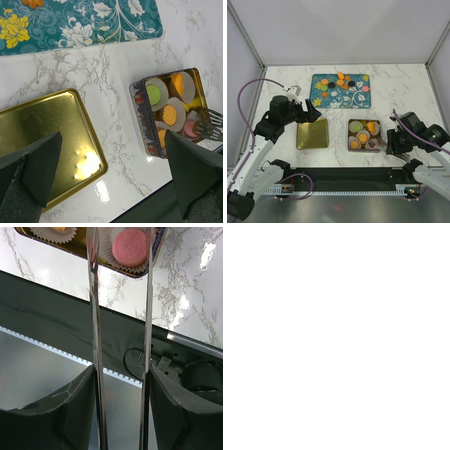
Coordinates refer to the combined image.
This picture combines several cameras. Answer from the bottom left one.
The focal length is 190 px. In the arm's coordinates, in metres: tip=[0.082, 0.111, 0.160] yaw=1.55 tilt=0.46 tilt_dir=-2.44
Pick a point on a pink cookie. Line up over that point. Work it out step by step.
Pink cookie: pixel (131, 247)
Where the gripper would land: (155, 307)
Offset right in the image: about -0.028 m
Offset up in the image: about 0.080 m
Image right, in the arm's axes = (cos(yaw), sin(yaw)) = (cos(1.55), sin(1.55)) = (0.021, 1.000)
Image up, in the arm's axes = (-sin(yaw), cos(yaw)) = (-1.000, 0.021)
Move = offset right * image right + offset up * image up = -0.028 * (0.021, 1.000) + 0.080 * (-1.000, 0.021) = (-0.081, -0.026) m
Target = tip + move = (0.082, 0.111) + (-0.081, -0.026) = (0.001, 0.085) m
Length of the move = sqrt((-0.081)^2 + (-0.026)^2) = 0.085 m
Lined up already (within 0.02 m)? 0.085 >= 0.02, so no
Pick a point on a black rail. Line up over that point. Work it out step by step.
Black rail: pixel (43, 308)
Where the gripper would land: (155, 307)
Offset right in the image: about -0.196 m
Offset up in the image: about -0.020 m
Image right, in the arm's axes = (cos(yaw), sin(yaw)) = (cos(1.55), sin(1.55)) = (0.021, 1.000)
Image up, in the arm's axes = (-sin(yaw), cos(yaw)) = (-1.000, 0.021)
Move = offset right * image right + offset up * image up = -0.196 * (0.021, 1.000) + (-0.020) * (-1.000, 0.021) = (0.016, -0.196) m
Target = tip + move = (0.082, 0.111) + (0.016, -0.196) = (0.098, -0.085) m
Length of the move = sqrt(0.016^2 + (-0.196)^2) = 0.197 m
Lined up already (within 0.02 m)? 0.197 >= 0.02, so no
